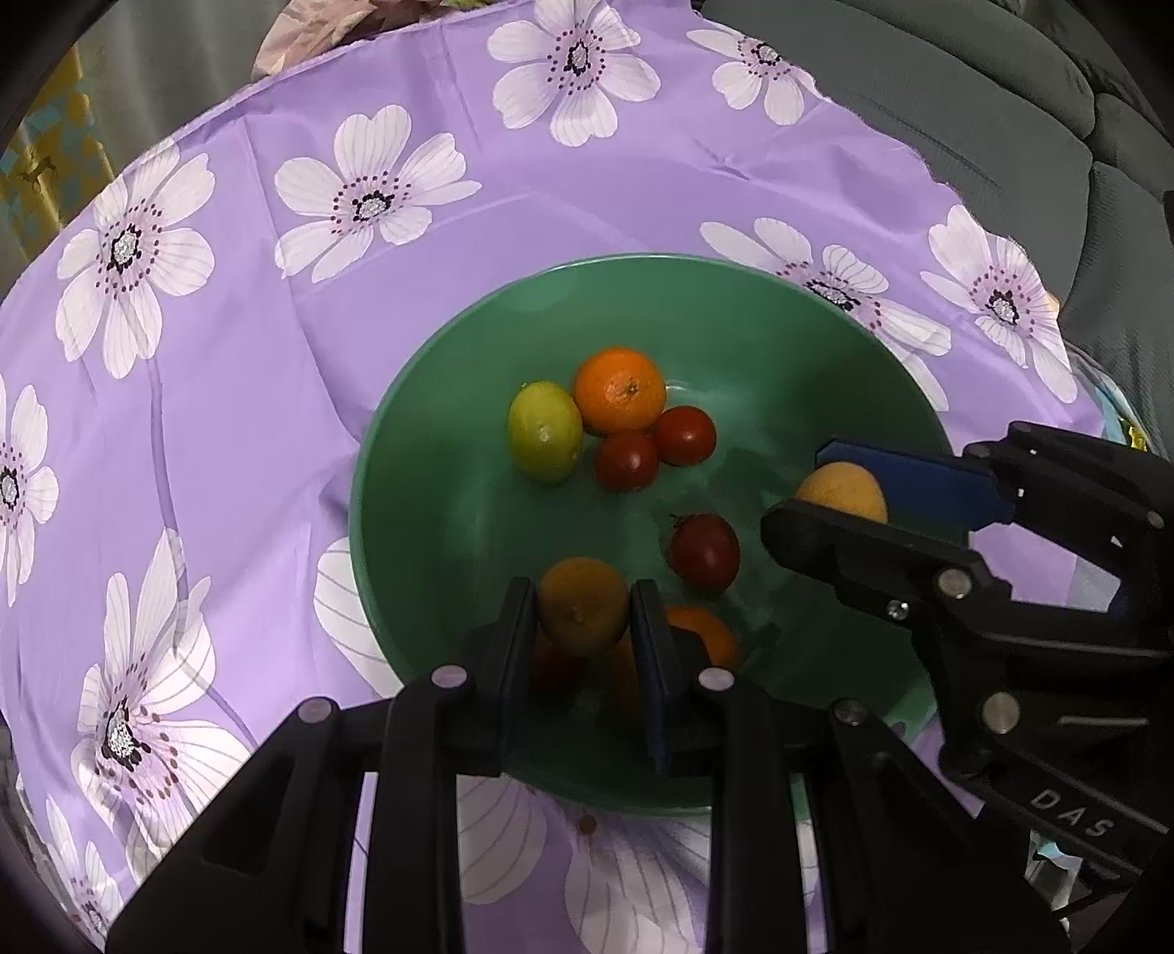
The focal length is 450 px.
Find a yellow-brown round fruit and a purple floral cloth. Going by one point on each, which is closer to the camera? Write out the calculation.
Yellow-brown round fruit: at (580, 591), depth: about 11.1 cm
Purple floral cloth: at (422, 187), depth: about 40.8 cm
Depths: 11.1 < 40.8
Answer: yellow-brown round fruit
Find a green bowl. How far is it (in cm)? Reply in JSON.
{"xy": [446, 521], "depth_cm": 17.6}
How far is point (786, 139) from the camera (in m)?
0.403
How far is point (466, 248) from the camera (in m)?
0.321
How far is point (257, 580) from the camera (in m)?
0.163
